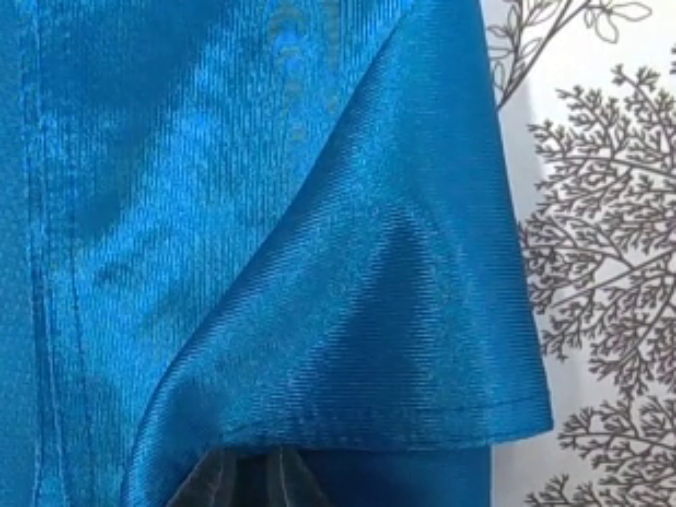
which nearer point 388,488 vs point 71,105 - point 388,488
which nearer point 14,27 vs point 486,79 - point 486,79
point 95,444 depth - 15.3 cm
